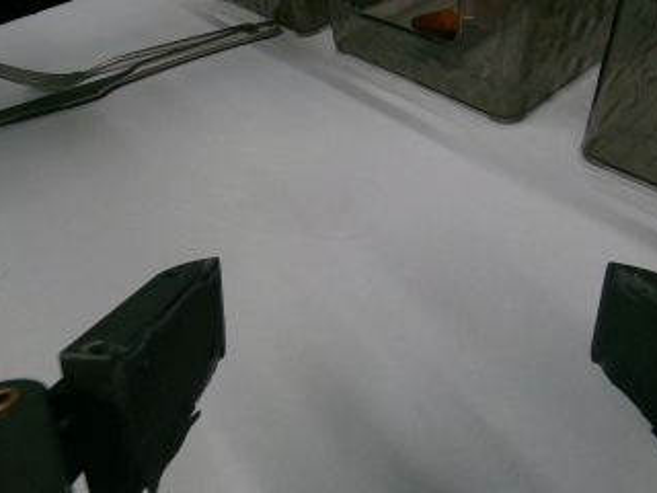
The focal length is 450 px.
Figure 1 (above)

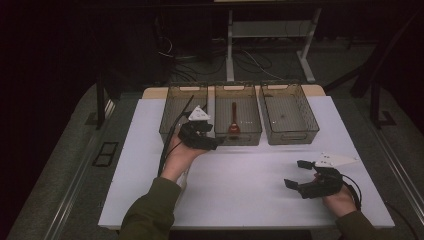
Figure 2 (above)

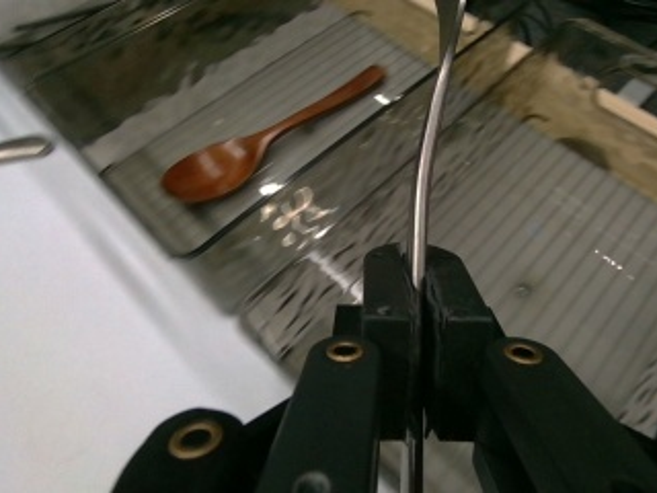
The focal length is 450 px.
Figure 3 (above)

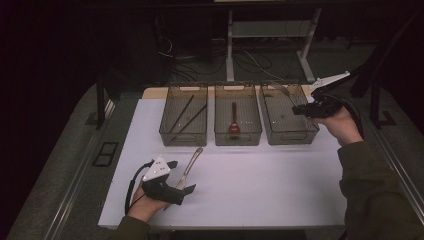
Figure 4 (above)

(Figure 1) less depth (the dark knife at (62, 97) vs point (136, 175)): Point (136, 175).
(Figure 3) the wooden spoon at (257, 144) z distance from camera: 29.9 cm.
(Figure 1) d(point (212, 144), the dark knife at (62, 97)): 14.8 cm.
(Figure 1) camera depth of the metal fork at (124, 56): 35.7 cm.
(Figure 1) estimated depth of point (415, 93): 24.9 cm.
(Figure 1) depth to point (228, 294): 18.4 cm.
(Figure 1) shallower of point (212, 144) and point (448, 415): Point (448, 415).
